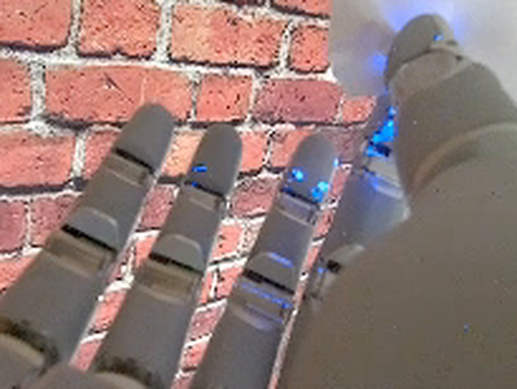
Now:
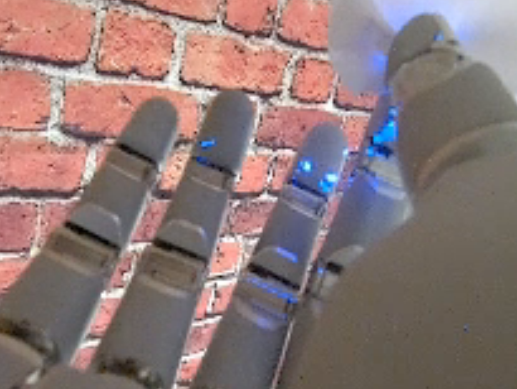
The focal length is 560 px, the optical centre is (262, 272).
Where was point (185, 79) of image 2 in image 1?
[173, 56]
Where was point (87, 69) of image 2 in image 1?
[67, 52]
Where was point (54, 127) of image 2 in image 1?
[37, 118]
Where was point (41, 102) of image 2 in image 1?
[21, 92]
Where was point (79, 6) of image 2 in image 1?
out of view
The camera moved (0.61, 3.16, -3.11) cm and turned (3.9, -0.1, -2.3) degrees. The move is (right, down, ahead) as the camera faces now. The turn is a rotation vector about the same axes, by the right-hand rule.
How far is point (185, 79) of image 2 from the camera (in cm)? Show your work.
Match in image 1: (173, 56)
Lens distortion: small, but non-square pixels can throw off triangulation
Estimated depth ≈ 68.0 cm
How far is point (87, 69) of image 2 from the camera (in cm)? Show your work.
Match in image 1: (67, 52)
Lens distortion: small, but non-square pixels can throw off triangulation
Estimated depth ≈ 59.9 cm
